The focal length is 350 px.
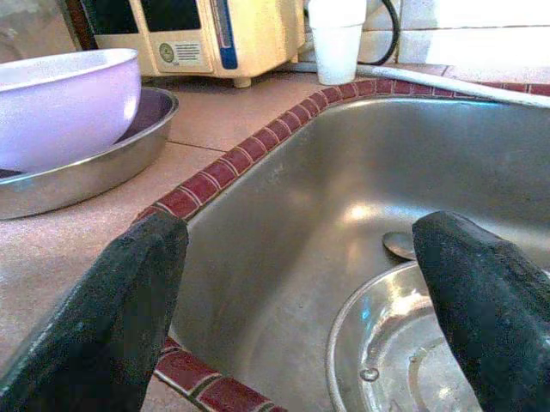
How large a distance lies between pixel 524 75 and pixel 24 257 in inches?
16.31

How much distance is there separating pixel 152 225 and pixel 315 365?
22.6 centimetres

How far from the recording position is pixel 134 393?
0.221 feet

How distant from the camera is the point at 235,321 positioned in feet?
0.85

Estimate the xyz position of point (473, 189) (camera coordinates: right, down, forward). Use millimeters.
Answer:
(194, -12, 336)

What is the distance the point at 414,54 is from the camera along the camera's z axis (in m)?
0.39

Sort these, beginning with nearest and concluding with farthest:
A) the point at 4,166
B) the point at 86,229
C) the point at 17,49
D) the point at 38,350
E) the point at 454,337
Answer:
the point at 38,350, the point at 454,337, the point at 86,229, the point at 4,166, the point at 17,49

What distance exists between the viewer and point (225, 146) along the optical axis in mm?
254

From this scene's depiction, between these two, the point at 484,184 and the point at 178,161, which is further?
the point at 484,184

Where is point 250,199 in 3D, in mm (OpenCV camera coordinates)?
(-18, -2, 250)

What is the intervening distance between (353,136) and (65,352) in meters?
0.33

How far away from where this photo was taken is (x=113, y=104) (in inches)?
8.25

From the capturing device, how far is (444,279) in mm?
85

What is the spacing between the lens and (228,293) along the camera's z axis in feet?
0.80

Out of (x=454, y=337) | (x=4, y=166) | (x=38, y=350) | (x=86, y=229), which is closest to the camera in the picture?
(x=38, y=350)

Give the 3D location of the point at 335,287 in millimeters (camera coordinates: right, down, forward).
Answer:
(56, 80, 323)

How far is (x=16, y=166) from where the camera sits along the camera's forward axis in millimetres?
212

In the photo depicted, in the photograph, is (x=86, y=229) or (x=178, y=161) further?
(x=178, y=161)

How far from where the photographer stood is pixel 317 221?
13.77 inches

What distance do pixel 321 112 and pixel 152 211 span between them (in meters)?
0.20

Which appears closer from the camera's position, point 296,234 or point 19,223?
point 19,223

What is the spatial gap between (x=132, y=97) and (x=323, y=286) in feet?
0.73

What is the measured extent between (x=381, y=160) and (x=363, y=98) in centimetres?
6.6
